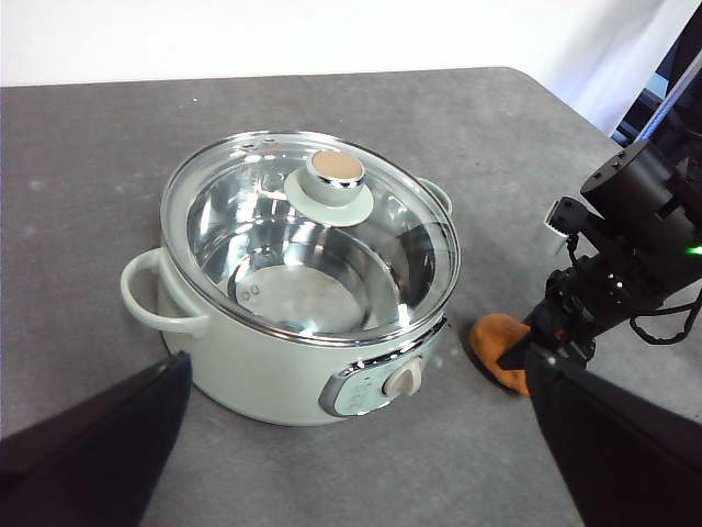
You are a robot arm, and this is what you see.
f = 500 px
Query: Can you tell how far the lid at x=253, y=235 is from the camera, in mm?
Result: approximately 484 mm
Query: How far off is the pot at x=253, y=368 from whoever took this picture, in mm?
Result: approximately 346 mm
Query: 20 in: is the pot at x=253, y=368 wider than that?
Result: no
